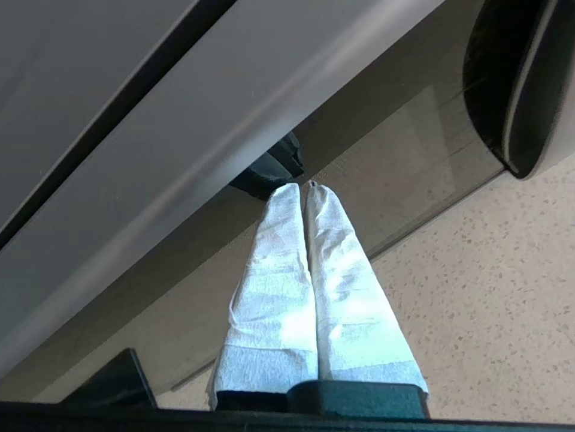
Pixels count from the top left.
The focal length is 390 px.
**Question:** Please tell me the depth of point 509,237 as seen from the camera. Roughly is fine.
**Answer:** 30 centimeters

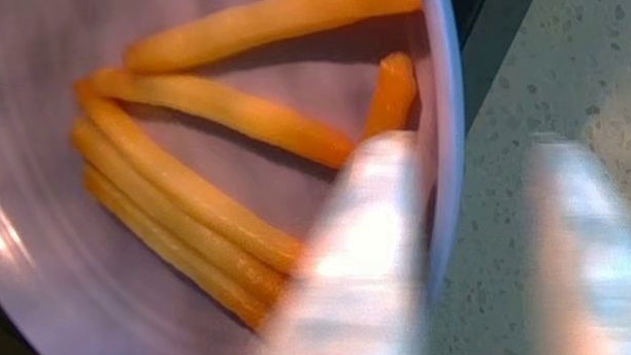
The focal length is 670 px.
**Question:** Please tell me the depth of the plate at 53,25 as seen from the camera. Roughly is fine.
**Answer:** 21 centimeters

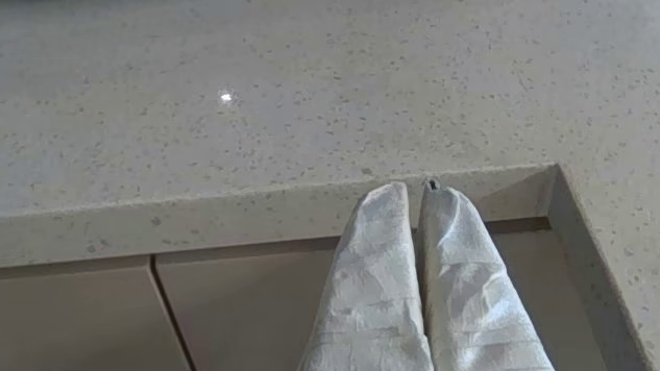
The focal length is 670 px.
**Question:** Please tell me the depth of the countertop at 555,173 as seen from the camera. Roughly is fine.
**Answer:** 33 centimeters

